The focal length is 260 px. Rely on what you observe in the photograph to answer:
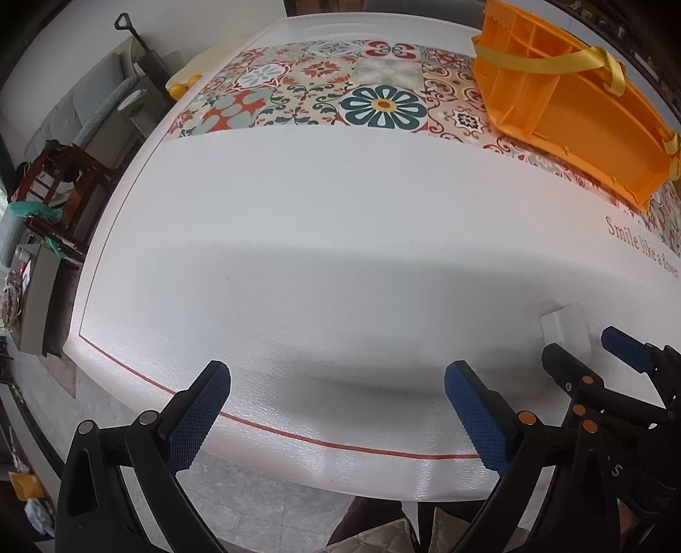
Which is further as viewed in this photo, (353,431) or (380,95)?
(380,95)

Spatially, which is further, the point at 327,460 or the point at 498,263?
the point at 498,263

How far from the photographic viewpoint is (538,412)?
131 mm

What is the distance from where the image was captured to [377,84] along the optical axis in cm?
24.0

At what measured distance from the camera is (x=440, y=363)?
0.495 ft

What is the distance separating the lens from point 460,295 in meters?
0.162

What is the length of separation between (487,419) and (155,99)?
2.062 m

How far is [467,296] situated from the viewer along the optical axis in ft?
0.529

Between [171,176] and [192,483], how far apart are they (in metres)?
1.064

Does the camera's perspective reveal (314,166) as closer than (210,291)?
No

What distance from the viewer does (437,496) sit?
12.3 cm

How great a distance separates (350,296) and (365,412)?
0.244 feet

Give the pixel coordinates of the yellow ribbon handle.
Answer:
(553, 61)

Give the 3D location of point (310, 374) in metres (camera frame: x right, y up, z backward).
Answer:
(-0.017, -0.053, -0.157)

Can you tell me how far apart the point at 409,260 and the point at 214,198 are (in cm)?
17.3

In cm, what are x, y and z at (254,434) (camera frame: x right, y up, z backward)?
(-5.5, -9.6, -14.7)

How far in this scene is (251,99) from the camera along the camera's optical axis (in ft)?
0.829

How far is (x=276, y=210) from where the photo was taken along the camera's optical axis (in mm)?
194
